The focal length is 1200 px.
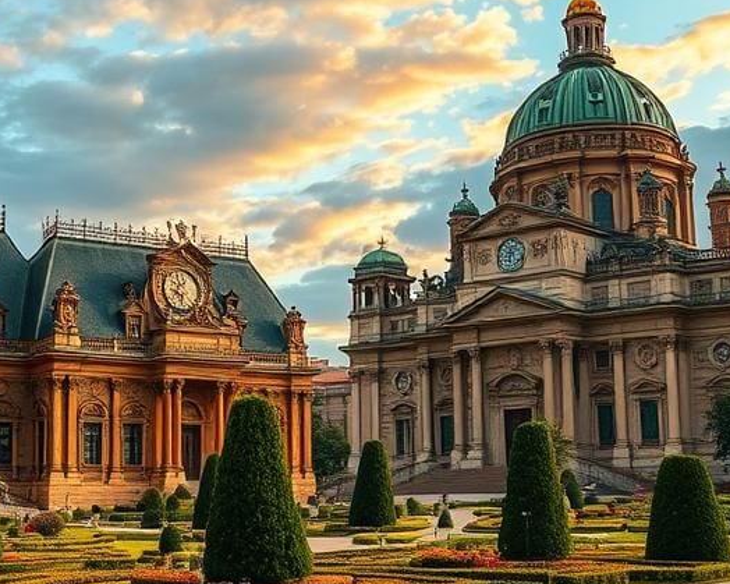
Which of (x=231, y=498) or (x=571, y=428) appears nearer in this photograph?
(x=231, y=498)

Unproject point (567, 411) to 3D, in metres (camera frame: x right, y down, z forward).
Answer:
(12.39, 7.34, 75.32)

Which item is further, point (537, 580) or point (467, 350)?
point (467, 350)

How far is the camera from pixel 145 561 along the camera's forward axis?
31405 mm

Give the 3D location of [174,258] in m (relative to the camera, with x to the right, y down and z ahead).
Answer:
(-10.32, -1.81, 64.83)

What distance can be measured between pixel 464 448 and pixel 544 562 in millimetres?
51626

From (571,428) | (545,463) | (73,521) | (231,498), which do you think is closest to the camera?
(231,498)

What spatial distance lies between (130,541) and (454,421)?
42.6 meters

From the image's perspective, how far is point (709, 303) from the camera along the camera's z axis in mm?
73160

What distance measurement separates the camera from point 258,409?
2381cm

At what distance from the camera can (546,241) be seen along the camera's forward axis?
77361 millimetres

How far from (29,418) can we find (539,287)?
3309cm

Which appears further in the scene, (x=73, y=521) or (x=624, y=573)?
(x=73, y=521)

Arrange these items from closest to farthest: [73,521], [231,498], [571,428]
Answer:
[231,498]
[73,521]
[571,428]

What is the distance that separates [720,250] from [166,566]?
56.5 m

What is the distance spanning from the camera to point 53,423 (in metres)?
59.4

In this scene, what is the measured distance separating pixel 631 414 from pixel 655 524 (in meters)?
47.1

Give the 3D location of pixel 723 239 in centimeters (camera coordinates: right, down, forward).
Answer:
(2349, -351, 8105)

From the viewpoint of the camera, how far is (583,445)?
249 feet

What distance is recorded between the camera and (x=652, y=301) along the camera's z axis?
74.2 metres

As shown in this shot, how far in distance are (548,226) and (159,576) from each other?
5633 centimetres

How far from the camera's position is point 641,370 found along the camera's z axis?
74.9 meters

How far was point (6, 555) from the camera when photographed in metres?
31.9
